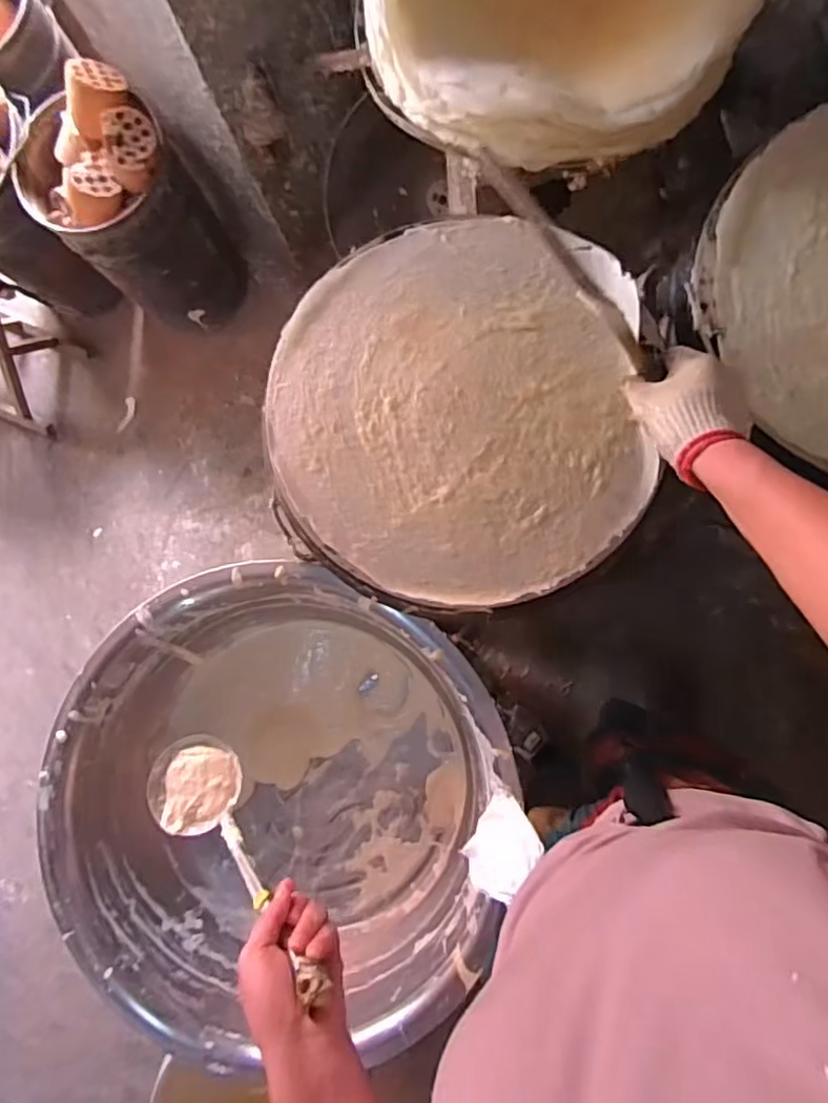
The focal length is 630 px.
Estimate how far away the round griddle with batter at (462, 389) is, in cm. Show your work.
Opposite edges: (267, 451), (656, 451)
Physical size ~ 37.9 cm
Size in pixels = 656 - 267 = 389 px
Distance = focal length * physical size / size in pixels = 630 * 37.9 / 389 = 61.4 cm
